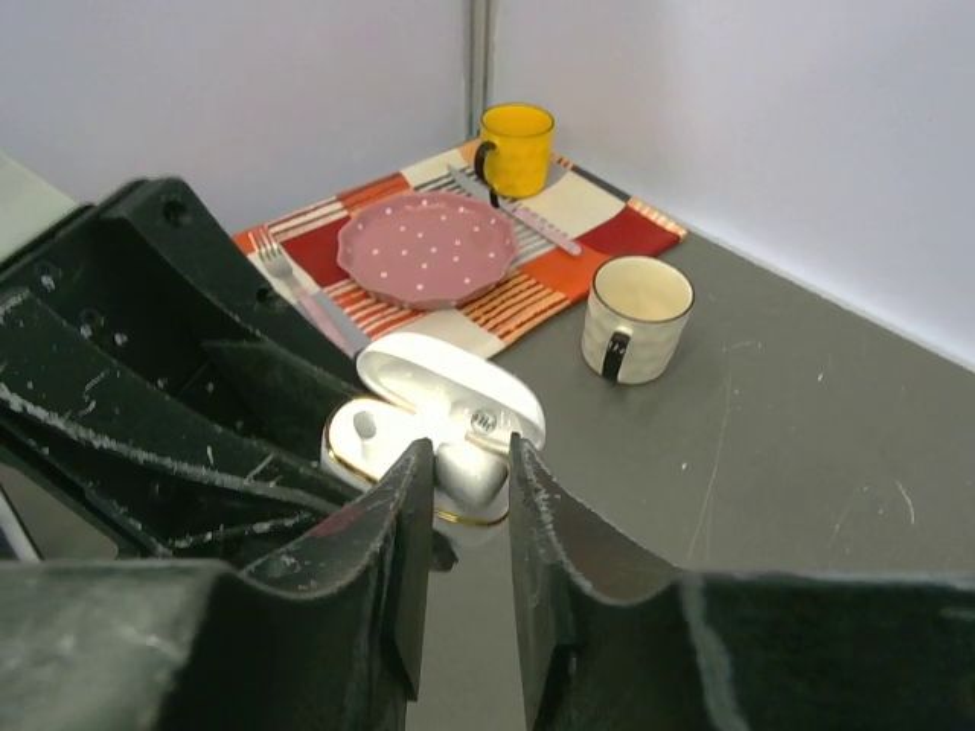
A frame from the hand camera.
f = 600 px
[INFO] claw tip to the white charging case at (437, 392) distance (centimetres): 2
[INFO] depth at the earbud at (473, 475) (centimetres): 15
